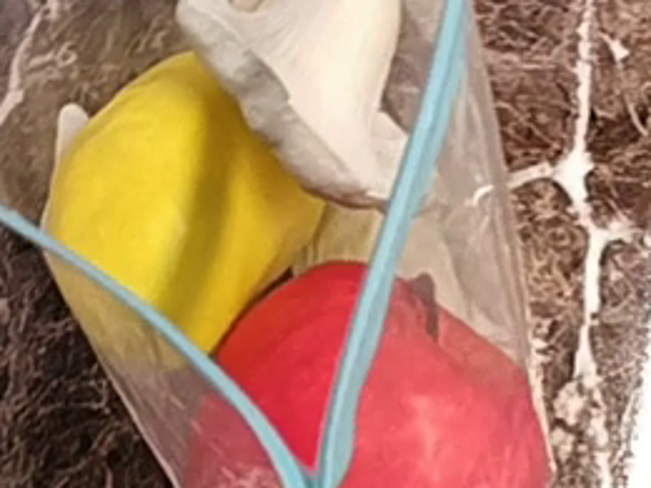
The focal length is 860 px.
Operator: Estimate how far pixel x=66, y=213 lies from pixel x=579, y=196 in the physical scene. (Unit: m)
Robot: approximately 0.20 metres
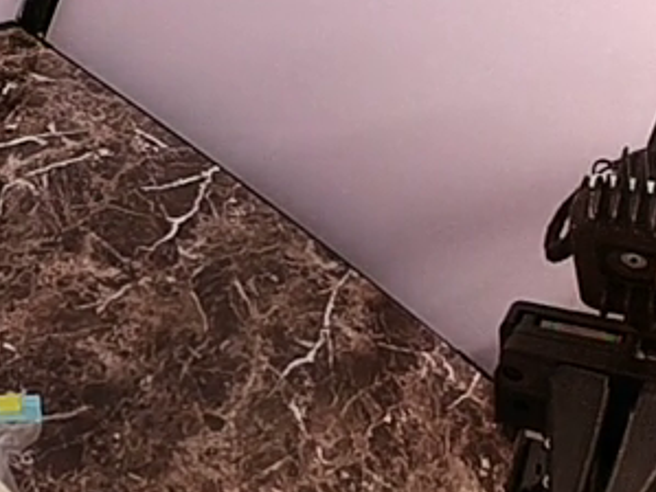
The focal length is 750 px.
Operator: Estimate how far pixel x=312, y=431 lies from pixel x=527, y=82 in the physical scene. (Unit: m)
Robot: approximately 0.39 metres
